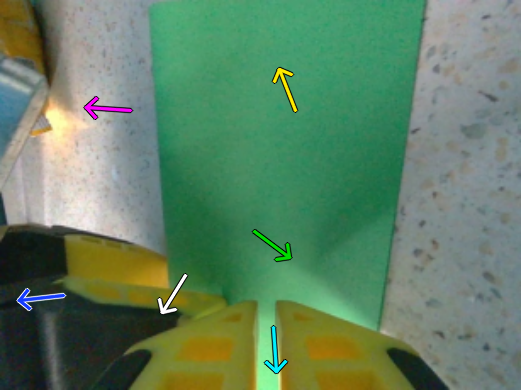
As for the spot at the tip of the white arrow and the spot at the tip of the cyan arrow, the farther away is the spot at the tip of the cyan arrow.
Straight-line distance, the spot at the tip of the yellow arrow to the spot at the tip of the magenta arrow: 169 mm.
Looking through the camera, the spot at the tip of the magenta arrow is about 212 mm away.
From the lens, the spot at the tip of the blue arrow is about 82 mm away.
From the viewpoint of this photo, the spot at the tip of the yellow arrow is 99 mm away.
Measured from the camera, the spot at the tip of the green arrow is 110 mm away.
